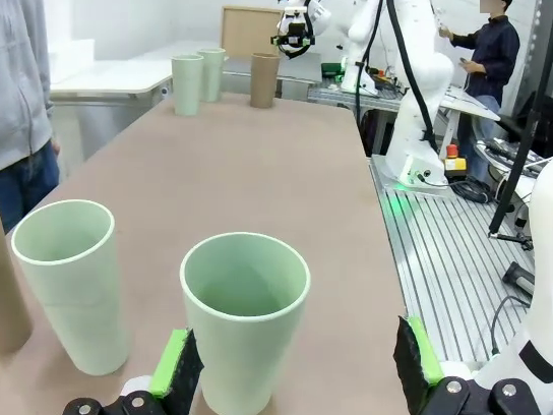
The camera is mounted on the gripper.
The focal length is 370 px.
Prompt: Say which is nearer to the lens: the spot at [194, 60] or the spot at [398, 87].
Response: The spot at [194, 60].

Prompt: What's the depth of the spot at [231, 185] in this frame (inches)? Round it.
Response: 26 inches.

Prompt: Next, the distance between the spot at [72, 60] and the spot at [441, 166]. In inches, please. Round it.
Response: 62 inches.

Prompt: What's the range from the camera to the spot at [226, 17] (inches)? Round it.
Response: 89 inches.

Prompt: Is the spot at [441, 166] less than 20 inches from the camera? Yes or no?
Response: No.

